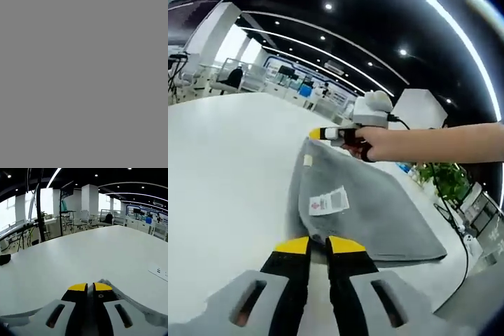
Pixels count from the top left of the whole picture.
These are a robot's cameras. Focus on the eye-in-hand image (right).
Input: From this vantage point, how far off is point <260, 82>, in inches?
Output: 85.6 in
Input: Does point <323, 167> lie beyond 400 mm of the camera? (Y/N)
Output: N
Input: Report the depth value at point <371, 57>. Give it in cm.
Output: 347.0 cm
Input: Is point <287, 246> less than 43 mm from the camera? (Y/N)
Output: N
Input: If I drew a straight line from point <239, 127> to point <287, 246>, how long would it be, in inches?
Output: 10.2 in
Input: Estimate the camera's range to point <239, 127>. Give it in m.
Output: 0.241 m
